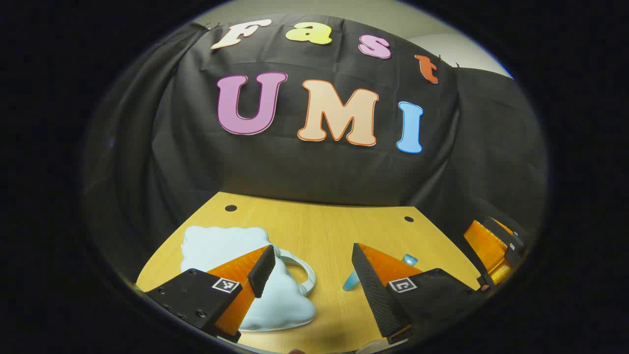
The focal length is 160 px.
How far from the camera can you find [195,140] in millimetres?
628

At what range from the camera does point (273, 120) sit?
2.102ft

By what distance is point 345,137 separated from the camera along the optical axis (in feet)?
2.289

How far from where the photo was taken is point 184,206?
677 mm

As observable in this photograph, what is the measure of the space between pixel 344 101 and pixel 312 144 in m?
0.274

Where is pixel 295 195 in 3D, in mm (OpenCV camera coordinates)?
(-103, 96, 834)

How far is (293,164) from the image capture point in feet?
2.454

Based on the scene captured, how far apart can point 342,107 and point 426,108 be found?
20.12 inches

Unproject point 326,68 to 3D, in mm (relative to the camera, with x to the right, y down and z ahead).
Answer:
(53, -567, 539)

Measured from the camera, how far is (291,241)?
0.542 meters

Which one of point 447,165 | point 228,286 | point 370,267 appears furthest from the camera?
point 447,165

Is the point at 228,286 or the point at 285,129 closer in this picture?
the point at 228,286

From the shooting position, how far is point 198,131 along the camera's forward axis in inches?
23.82

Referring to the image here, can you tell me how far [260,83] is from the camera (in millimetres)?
547

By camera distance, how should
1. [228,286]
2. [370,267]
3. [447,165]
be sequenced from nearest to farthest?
1. [228,286]
2. [370,267]
3. [447,165]

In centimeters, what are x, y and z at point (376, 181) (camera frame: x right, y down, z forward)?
(33.1, 0.9, 80.1)

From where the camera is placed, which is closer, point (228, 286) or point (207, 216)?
point (228, 286)

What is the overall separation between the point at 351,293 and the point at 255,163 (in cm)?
73.6

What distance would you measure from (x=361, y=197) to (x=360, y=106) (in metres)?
0.547

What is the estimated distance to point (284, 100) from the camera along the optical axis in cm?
60.0

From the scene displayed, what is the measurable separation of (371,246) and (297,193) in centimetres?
47.7

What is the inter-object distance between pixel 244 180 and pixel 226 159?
0.527 ft
